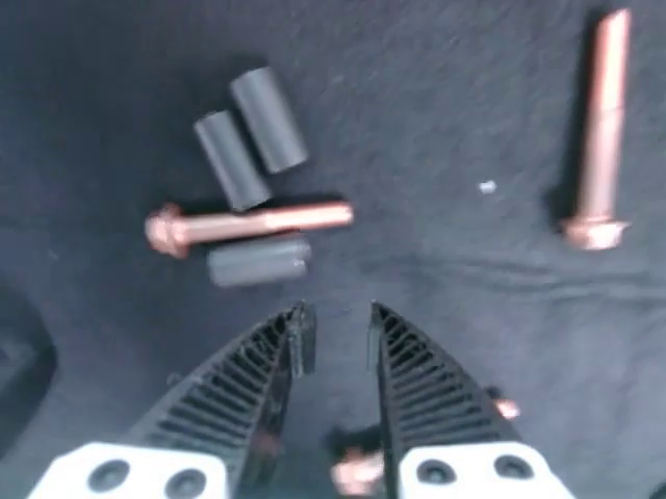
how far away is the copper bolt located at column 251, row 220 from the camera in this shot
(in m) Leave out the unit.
0.19

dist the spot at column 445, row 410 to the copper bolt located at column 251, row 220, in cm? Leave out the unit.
12

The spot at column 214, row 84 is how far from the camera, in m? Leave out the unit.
0.18

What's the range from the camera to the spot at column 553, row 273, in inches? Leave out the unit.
7

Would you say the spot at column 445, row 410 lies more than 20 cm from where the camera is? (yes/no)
No.

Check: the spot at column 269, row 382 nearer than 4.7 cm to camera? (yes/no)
No.

